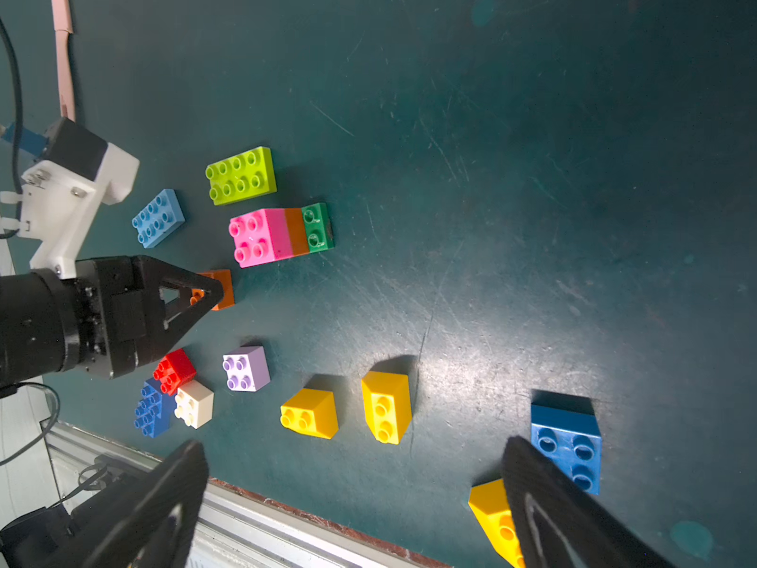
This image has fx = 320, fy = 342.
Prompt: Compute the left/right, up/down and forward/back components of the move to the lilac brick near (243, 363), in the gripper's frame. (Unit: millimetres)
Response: Measured from the fingertips in the end effector's frame, the lilac brick near (243, 363) lies 90 millimeters left, 94 millimeters down and 152 millimeters forward.

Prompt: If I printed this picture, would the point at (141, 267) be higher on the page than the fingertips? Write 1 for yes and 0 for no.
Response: 1.

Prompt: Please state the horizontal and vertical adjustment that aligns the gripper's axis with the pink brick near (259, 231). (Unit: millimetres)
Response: The sideways and vertical offset from the gripper's axis to the pink brick near (259, 231) is 57 millimeters left and 22 millimeters up.

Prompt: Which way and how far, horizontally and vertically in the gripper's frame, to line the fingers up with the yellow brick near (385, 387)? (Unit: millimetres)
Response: It's 25 millimeters right and 67 millimeters down in the gripper's frame.

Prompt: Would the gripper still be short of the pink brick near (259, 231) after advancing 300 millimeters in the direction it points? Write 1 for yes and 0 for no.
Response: 0

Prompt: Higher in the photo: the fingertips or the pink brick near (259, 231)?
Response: The pink brick near (259, 231) is higher in the photo.

